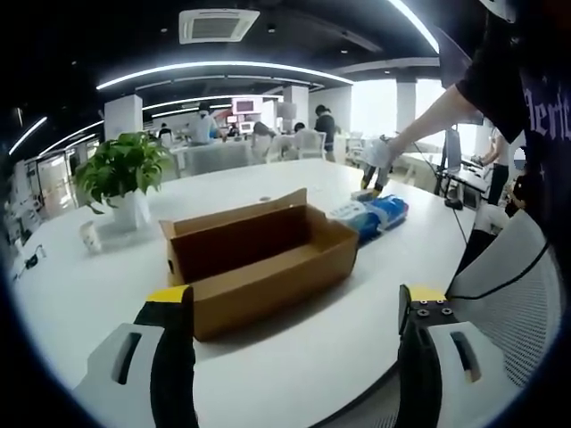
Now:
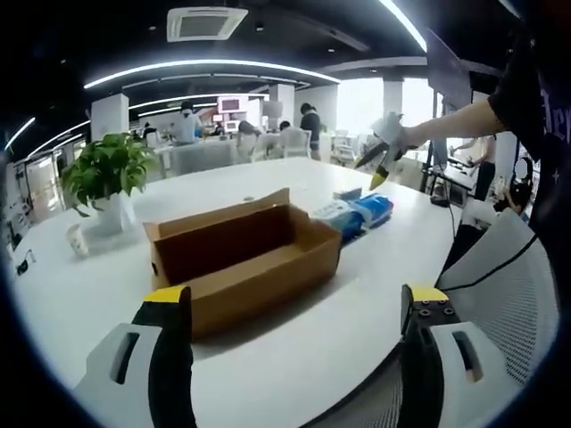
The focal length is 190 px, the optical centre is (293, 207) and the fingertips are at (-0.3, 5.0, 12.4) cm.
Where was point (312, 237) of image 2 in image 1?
[328, 237]
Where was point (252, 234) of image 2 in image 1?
[269, 233]
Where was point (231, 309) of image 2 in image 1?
[247, 308]
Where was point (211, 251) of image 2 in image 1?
[227, 250]
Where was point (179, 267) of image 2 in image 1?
[195, 265]
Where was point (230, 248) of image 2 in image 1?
[247, 247]
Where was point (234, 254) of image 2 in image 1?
[251, 253]
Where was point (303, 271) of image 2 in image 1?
[318, 271]
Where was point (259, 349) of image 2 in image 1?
[269, 349]
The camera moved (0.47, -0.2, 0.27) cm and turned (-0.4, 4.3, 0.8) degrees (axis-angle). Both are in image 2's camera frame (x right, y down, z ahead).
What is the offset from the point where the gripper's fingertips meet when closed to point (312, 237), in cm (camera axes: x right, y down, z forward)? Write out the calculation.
Match in image 1: (328, 237)
Lens distortion: small
Corrected for the turn = (328, 237) rotated by (0.4, -4.3, -0.8) degrees = (314, 235)
Parallax in x = 314 − 312 = 2 px, too small to triangulate
Estimated depth ≈ 36.5 cm
Right of the camera = (x − centre x) × depth ÷ focal length = (312 − 293) × 36.5 ÷ 190 = 3.6 cm
Down from the camera = (y − centre y) × depth ÷ focal length = (237 − 207) × 36.5 ÷ 190 = 5.8 cm
Offset = (right, down, depth) − fingertips = (3.6, 5.8, 36.5) − (-0.3, 5.0, 12.4) = (3.9, 0.8, 24.1) cm
Is that point where the fingertips would close? no
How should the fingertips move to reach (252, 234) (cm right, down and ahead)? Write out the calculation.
Match in image 1: (269, 233)
Lens distortion: small
Corrected for the turn = (269, 233) rotated by (0.4, -4.3, -0.8) degrees = (255, 232)
Parallax in x = 255 − 252 = 3 px, too small to triangulate
Estimated depth ≈ 37.0 cm
Right of the camera ≈ -8.3 cm
Down from the camera ≈ 5.3 cm
Offset = (right, down, depth) − fingertips = (-8.3, 5.3, 37.0) − (-0.3, 5.0, 12.4) = (-8.0, 0.3, 24.6) cm
Is that point where the fingertips would close? no
